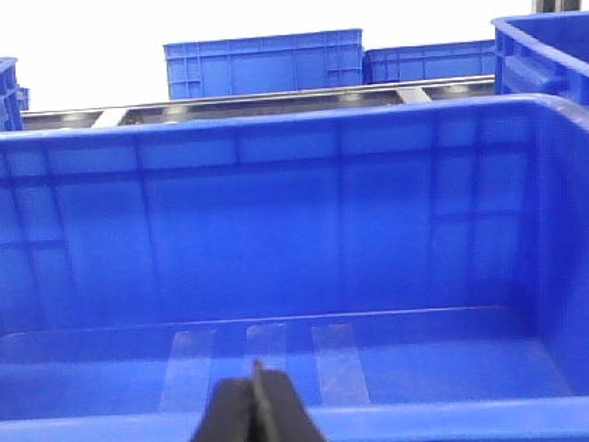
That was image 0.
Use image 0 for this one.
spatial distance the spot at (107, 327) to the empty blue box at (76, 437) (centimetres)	34.9
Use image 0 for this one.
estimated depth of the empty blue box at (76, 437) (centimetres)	18.8
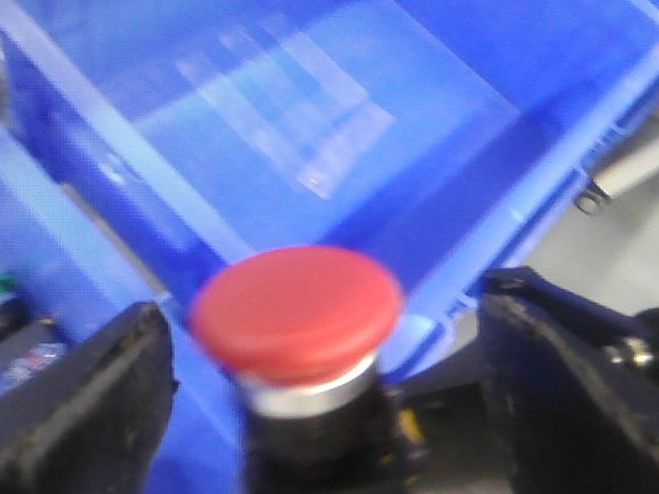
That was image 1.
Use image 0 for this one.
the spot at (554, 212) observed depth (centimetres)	45.6
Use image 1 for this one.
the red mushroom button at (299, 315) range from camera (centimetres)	12.4
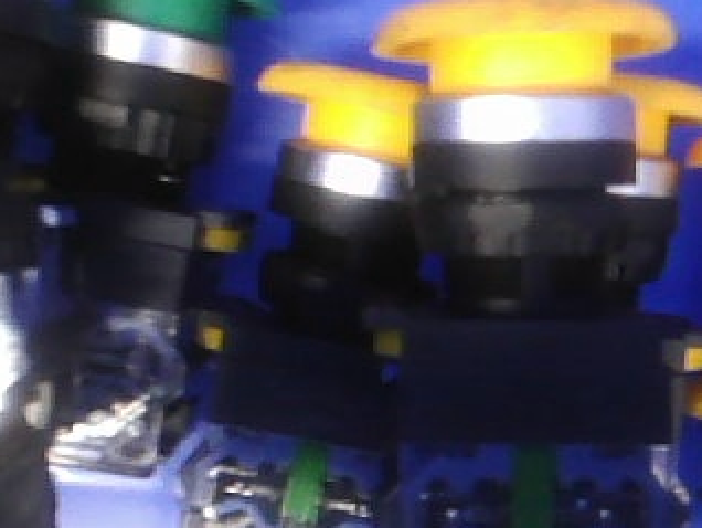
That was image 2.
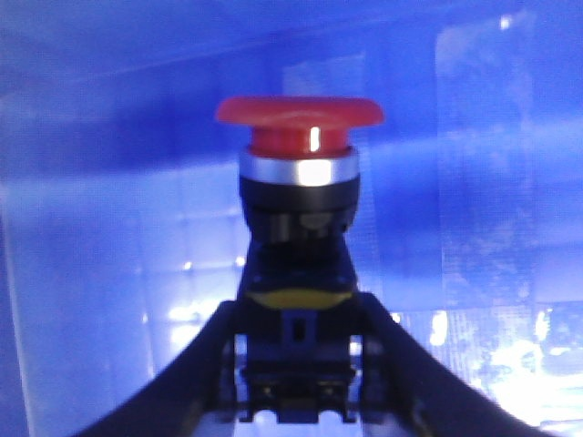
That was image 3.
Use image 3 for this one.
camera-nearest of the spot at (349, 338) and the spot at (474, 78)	spot at (349, 338)
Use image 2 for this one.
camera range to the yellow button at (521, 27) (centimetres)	12.8
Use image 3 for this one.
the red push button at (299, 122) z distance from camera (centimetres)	8.9
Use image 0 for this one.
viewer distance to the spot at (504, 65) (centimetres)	73.7
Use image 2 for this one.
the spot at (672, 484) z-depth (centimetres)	13.3
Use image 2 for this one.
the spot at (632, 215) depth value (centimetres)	15.7
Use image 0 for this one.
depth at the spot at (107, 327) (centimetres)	52.5
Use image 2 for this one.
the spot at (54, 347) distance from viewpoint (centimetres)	14.6
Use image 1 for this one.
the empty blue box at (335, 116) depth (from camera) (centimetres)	56.2
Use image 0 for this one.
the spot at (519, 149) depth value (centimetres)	48.5
